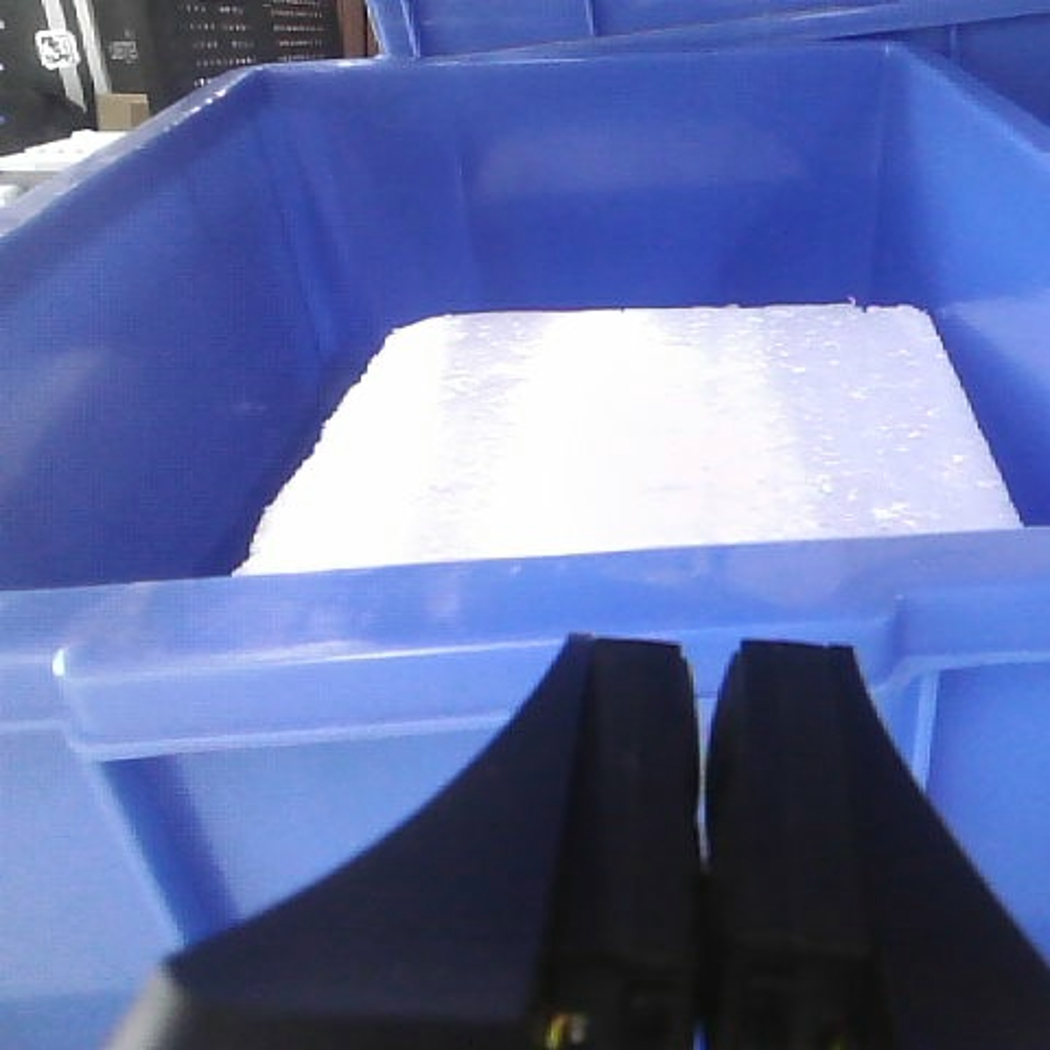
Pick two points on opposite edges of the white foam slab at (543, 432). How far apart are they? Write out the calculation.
Real size: about 24.6 cm
Opposite edges: (312, 447), (970, 407)
Size in the image = sqrt((970 - 312)^2 + (447 - 407)^2) = 659 px
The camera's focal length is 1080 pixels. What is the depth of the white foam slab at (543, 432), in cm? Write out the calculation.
Depth = focal length * real size / size in the image = 1080 * 24.6 / 659 = 40.3 cm
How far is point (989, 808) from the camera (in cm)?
20.3
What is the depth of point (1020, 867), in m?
0.21
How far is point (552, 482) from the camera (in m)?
0.37
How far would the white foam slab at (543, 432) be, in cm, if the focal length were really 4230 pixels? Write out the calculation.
Depth = focal length * real size / size in the image = 4230 * 24.6 / 659 = 157.9 cm
